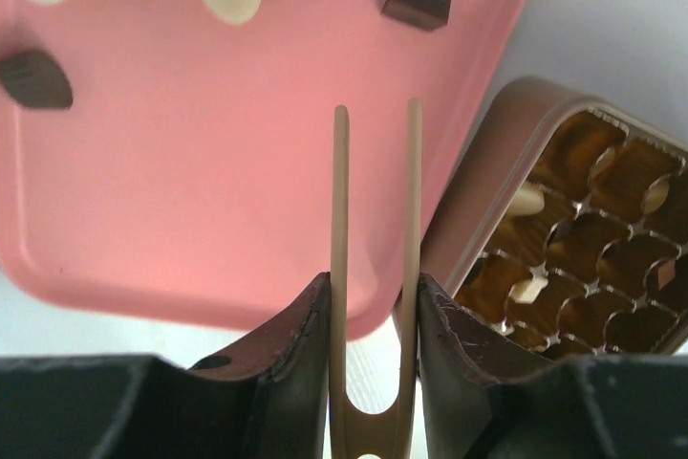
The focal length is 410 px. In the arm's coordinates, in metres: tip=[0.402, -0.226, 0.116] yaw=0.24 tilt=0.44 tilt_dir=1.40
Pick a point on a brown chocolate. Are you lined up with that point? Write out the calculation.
Brown chocolate: at (32, 78)
Where the gripper would land: (344, 182)
Error right in the image ≈ -0.131 m
Error up in the image ≈ 0.063 m
Image right, in the arm's axes = (cos(yaw), sin(yaw)) = (cos(0.24), sin(0.24)) = (0.971, 0.238)
Image up, in the arm's axes = (-sin(yaw), cos(yaw)) = (-0.238, 0.971)
Move = error right · image right + error up · image up = -0.131 · (0.971, 0.238) + 0.063 · (-0.238, 0.971) = (-0.142, 0.030) m
Goal = tip + move = (0.402, -0.226) + (-0.142, 0.030) = (0.260, -0.196) m
Length of the move = √((-0.142)² + 0.030²) = 0.145 m
Lined up (within 0.02 m)? 0.145 ≥ 0.02, so no
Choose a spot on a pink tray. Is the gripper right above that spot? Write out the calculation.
Pink tray: at (161, 185)
Where the gripper would land: (344, 182)
Error right in the image ≈ -0.098 m
Error up in the image ≈ 0.006 m
Image right, in the arm's axes = (cos(yaw), sin(yaw)) = (cos(0.24), sin(0.24)) = (0.971, 0.238)
Image up, in the arm's axes = (-sin(yaw), cos(yaw)) = (-0.238, 0.971)
Move = error right · image right + error up · image up = -0.098 · (0.971, 0.238) + 0.006 · (-0.238, 0.971) = (-0.097, -0.017) m
Goal = tip + move = (0.402, -0.226) + (-0.097, -0.017) = (0.305, -0.243) m
Length of the move = √((-0.097)² + (-0.017)²) = 0.098 m
Lined up (within 0.02 m)? 0.098 ≥ 0.02, so no
